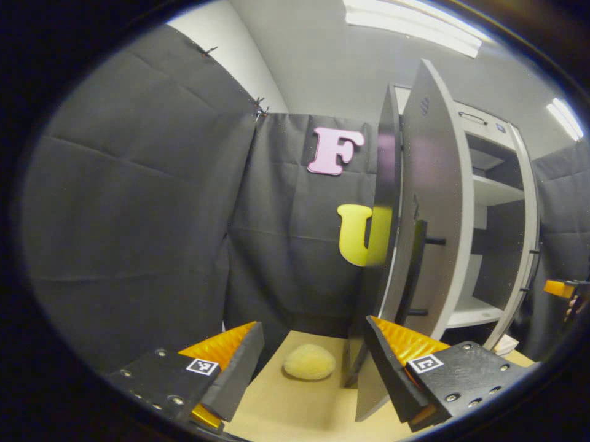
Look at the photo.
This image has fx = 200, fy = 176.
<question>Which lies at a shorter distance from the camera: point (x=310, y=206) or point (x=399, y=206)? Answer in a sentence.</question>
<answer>The closer one is point (x=399, y=206).</answer>
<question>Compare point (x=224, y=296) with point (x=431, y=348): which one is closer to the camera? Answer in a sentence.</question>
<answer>Point (x=431, y=348) is closer.</answer>
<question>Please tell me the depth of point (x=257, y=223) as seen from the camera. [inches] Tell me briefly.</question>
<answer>Depth: 40.2 inches.</answer>
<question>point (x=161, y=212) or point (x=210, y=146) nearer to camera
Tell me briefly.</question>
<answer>Going with point (x=161, y=212).</answer>
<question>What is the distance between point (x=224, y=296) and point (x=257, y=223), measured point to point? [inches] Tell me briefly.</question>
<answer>approx 20.2 inches</answer>
